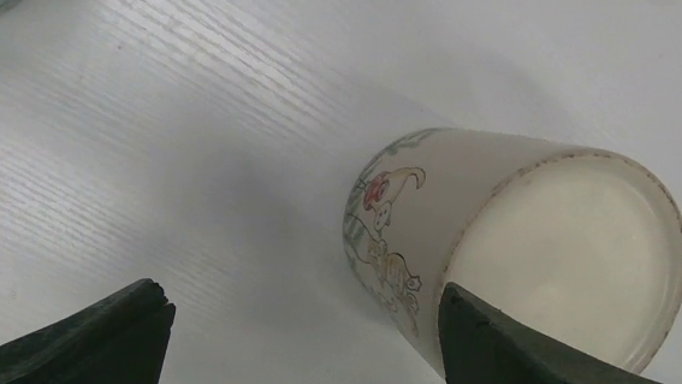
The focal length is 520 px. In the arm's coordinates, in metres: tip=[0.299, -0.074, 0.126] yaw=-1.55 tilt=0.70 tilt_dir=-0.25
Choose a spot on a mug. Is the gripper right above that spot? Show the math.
Mug: at (538, 220)
Going straight down, the gripper lands at: (259, 215)
Offset right in the image ≈ 0.082 m
Offset up in the image ≈ 0.014 m
Image right, in the arm's axes = (cos(yaw), sin(yaw)) = (cos(-1.55), sin(-1.55)) = (0.021, -1.000)
Image up, in the arm's axes = (-sin(yaw), cos(yaw)) = (1.000, 0.021)
Move = offset right × image right + offset up × image up = 0.082 × (0.021, -1.000) + 0.014 × (1.000, 0.021) = (0.016, -0.082) m
Target = tip + move = (0.299, -0.074) + (0.016, -0.082) = (0.315, -0.156) m
Distance to move = √(0.016² + (-0.082)²) = 0.084 m
Lined up (within 0.02 m)? 0.084 ≥ 0.02, so no
